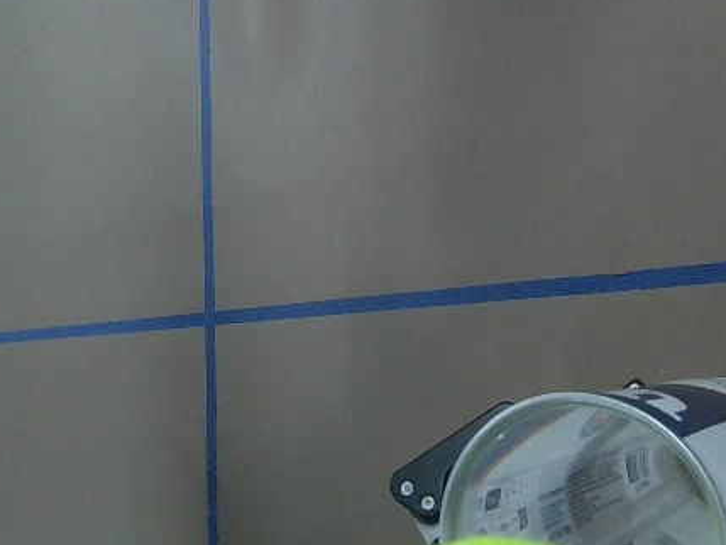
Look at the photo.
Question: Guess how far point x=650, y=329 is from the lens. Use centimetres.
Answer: Depth: 38.9 cm.

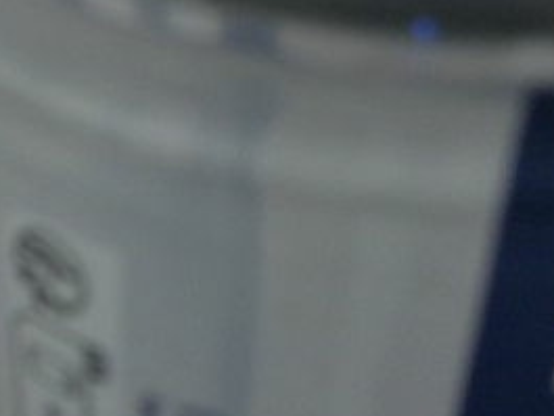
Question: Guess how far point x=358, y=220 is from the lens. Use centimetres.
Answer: Depth: 10.5 cm.

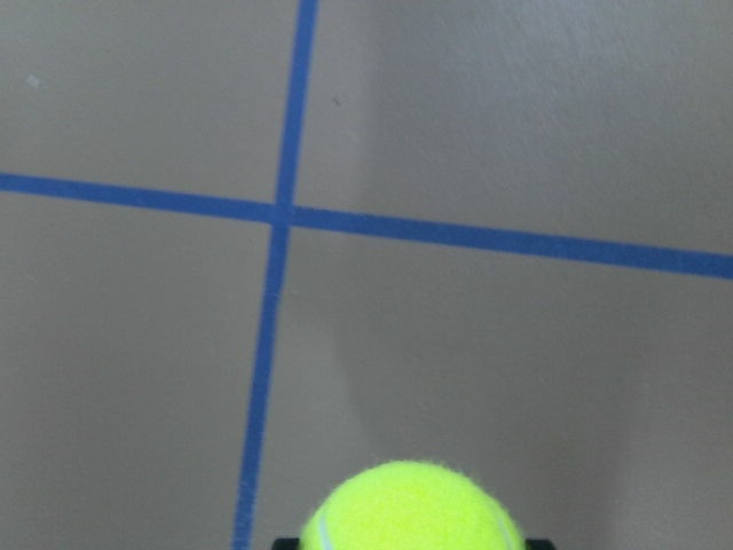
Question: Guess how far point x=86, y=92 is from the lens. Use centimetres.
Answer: Depth: 28.8 cm.

